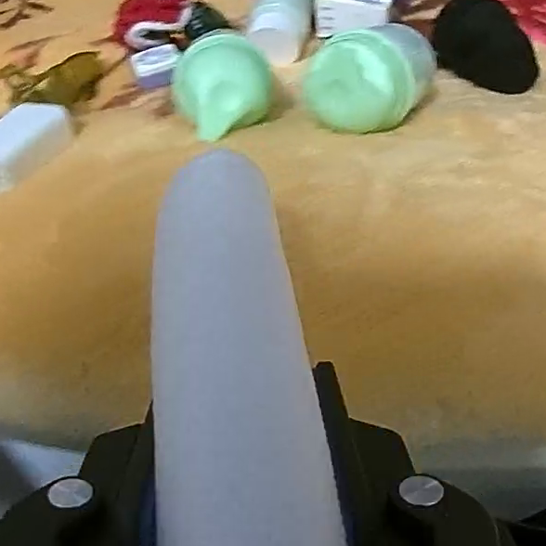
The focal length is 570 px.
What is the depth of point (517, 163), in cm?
20.1
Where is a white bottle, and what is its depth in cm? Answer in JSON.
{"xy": [281, 18], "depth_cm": 35.5}
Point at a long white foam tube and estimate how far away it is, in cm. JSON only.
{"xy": [235, 394], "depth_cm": 9.7}
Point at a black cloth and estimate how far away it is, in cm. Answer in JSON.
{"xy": [486, 45], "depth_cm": 29.7}
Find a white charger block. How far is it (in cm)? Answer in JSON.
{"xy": [17, 148], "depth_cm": 25.4}
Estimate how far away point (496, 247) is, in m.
0.168
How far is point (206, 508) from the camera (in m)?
0.080
